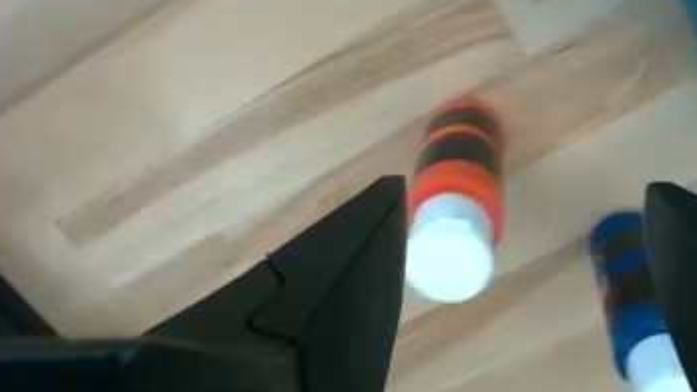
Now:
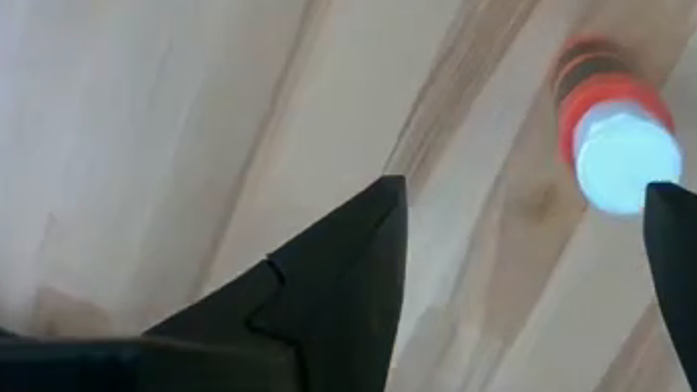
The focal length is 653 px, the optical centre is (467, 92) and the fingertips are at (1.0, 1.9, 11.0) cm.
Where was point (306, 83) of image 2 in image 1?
out of view
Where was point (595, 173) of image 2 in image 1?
[420, 259]
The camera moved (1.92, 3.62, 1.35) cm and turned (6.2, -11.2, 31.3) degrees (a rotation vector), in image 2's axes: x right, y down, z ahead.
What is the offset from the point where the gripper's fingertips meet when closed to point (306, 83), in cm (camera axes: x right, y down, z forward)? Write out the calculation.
In image 1: out of view, so can't triangulate
Estimated depth ≈ 27.5 cm
Right of the camera = (x − centre x) × depth ÷ focal length = (306 − 467) × 27.5 ÷ 653 = -6.8 cm
Down from the camera = (y − centre y) × depth ÷ focal length = (83 − 92) × 27.5 ÷ 653 = -0.4 cm
From the fingertips = (right, down, depth) − fingertips = (-6.8, -0.4, 27.5) − (1.0, 1.9, 11.0) = (-7.8, -2.3, 16.5) cm
Between the fingers? no
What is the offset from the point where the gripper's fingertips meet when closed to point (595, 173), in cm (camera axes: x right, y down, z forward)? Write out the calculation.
In image 1: (420, 259)
Lens distortion: small
Corrected for the turn = (420, 259) rotated by (-6.2, 11.2, -31.3) degrees = (661, 302)
Shift in y = 302 − 173 = 129 px
Pixels from centre = 302 − 92 = 210 px
Depth = (focal length × move down − pixels from centre × move ahead) ÷ shift = (653 × 3.62 − 210 × 1.35) ÷ 129 = (2363.86 − 283.5) ÷ 129 = 2080.36 ÷ 129 = 16.1 cm
Right of the camera = (x − centre x) × depth ÷ focal length = (595 − 467) × 16.1 ÷ 653 = 3.2 cm
Down from the camera = (y − centre y) × depth ÷ focal length = (173 − 92) × 16.1 ÷ 653 = 2.0 cm
From the fingertips = (right, down, depth) − fingertips = (3.2, 2.0, 16.1) − (1.0, 1.9, 11.0) = (2.2, 0.1, 5.1) cm
Between the fingers? no
